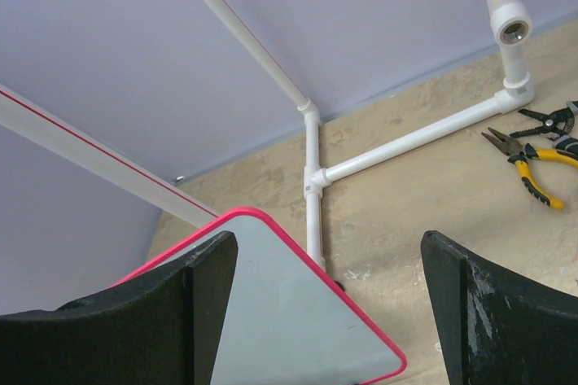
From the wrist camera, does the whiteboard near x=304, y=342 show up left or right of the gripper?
left
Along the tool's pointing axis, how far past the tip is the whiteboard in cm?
7.0 centimeters
